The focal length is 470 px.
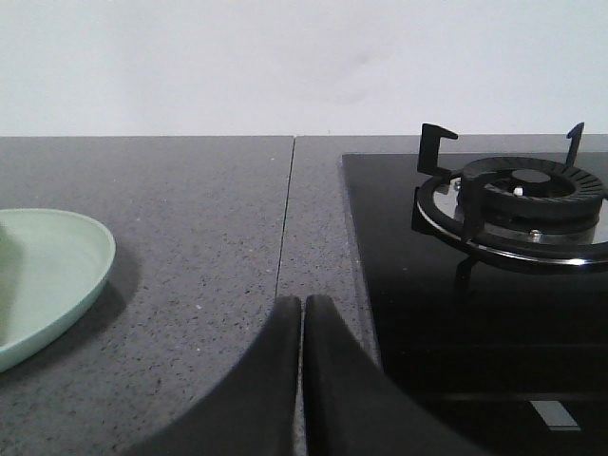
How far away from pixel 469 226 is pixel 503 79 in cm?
35.5

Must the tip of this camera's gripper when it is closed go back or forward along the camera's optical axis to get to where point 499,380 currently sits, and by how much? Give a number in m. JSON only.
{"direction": "forward", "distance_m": 0.122}

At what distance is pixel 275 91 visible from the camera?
0.634 meters

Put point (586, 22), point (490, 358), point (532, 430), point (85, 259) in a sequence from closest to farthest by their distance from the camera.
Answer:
point (532, 430) → point (490, 358) → point (85, 259) → point (586, 22)

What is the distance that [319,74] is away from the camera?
2.053 feet

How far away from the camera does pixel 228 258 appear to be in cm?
36.1

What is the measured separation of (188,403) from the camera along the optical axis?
240mm

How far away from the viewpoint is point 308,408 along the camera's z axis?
102 mm

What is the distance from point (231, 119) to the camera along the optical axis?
2.122ft

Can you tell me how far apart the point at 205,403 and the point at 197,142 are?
60.0cm

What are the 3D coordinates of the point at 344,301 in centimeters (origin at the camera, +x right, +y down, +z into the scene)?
(2.6, 5.7, 31.0)

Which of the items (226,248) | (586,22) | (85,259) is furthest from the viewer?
(586,22)

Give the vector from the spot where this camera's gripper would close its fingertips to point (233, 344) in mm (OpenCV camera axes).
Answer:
(-42, 45, 155)

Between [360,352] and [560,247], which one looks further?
[560,247]

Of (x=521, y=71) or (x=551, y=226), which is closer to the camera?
(x=551, y=226)

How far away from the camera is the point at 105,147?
2.040 feet

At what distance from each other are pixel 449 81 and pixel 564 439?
0.504 metres

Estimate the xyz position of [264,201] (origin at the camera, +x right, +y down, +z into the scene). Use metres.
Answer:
(-0.039, -0.014, 0.454)

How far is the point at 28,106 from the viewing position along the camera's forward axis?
64.3 centimetres

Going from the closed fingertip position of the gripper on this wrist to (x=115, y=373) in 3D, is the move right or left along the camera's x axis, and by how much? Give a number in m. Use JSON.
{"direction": "left", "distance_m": 0.103}

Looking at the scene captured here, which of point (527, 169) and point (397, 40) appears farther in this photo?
point (397, 40)

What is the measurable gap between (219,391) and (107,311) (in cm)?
26.3

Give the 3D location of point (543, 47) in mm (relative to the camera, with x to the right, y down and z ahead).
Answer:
(308, -219, 611)

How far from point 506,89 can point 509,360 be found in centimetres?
48.0

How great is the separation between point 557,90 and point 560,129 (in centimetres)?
5.7

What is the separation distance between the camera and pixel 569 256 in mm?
340

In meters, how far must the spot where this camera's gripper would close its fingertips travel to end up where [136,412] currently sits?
0.157
